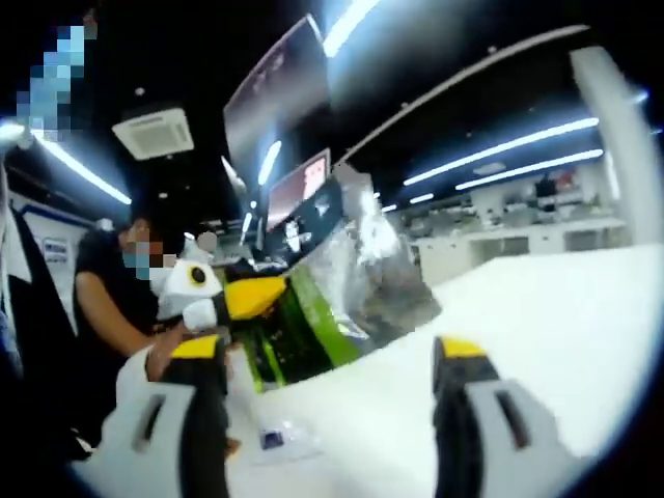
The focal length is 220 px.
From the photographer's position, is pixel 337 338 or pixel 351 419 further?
pixel 351 419

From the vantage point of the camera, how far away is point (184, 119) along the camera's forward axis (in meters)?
1.670

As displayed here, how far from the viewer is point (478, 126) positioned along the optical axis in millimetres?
2664

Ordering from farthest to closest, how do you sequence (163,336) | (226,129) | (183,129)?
(183,129) > (226,129) > (163,336)

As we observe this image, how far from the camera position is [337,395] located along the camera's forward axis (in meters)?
0.205

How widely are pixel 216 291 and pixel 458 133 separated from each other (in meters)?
4.262

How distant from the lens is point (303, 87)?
47.7 cm

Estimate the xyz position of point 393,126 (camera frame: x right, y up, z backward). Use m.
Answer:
(1.059, 2.010, -3.137)

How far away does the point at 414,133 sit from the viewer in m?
3.287

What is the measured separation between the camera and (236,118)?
731mm

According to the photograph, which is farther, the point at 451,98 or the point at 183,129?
the point at 451,98

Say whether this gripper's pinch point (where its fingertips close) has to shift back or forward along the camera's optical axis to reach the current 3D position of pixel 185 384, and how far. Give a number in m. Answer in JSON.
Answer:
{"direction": "back", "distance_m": 0.069}

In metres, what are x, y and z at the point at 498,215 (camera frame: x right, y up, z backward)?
(4.124, 0.754, -4.128)

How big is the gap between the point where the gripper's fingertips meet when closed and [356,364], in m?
0.181

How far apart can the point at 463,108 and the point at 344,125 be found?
190.8 centimetres

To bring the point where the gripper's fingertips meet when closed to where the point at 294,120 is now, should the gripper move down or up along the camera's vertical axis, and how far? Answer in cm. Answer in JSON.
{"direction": "up", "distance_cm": 41.4}

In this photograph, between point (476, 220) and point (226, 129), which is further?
point (476, 220)

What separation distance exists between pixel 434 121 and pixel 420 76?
120.0 cm

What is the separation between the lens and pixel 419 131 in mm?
3206

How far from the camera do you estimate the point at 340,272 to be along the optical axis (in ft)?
0.448

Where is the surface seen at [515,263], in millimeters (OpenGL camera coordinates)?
(686, -63, -589)

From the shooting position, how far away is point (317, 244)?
0.486ft

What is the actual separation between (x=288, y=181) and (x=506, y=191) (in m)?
5.500

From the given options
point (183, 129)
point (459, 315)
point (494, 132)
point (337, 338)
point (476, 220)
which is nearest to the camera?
point (337, 338)

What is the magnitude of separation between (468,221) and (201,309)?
553.9 centimetres

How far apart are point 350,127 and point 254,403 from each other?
360.9cm

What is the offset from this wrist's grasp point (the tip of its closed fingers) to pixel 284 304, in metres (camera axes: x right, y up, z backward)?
(-0.043, 0.014, -0.019)
